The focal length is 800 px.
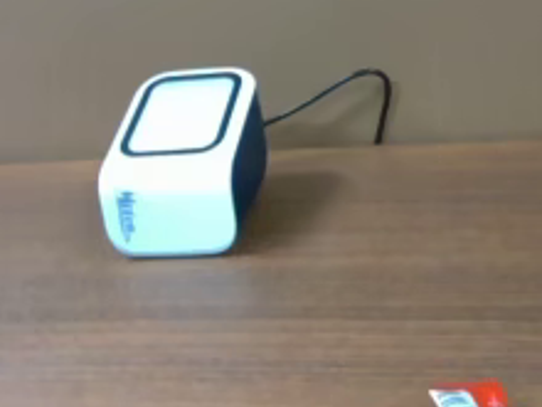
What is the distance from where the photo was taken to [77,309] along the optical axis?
1.672ft

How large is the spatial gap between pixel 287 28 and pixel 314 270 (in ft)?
0.712

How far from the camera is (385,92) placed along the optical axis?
623mm

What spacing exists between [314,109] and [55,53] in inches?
8.57

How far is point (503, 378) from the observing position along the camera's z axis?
373 mm

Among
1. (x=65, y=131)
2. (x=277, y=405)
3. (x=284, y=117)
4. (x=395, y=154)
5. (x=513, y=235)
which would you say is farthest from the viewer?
(x=65, y=131)

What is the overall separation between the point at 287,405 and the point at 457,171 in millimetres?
251

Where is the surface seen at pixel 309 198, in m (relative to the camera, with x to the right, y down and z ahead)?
(0.030, -0.004, 0.580)

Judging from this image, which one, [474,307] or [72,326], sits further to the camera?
[72,326]

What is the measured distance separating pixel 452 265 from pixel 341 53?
0.223 m

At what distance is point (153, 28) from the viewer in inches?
25.75

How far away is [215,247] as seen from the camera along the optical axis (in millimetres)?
530

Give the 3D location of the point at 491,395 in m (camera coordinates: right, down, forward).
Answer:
(0.095, 0.083, 0.336)

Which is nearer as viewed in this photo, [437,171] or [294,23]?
[437,171]

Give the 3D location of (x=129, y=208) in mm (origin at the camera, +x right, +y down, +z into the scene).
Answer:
(-87, 3, 537)

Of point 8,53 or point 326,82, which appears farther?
point 8,53

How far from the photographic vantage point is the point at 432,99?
0.616 m

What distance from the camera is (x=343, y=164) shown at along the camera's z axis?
24.42 inches

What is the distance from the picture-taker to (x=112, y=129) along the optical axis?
71.5 cm

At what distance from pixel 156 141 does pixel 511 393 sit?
0.936 feet

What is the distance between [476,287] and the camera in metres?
0.442

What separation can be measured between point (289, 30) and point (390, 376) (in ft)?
1.046

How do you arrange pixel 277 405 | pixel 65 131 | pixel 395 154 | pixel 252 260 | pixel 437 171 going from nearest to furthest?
1. pixel 277 405
2. pixel 252 260
3. pixel 437 171
4. pixel 395 154
5. pixel 65 131
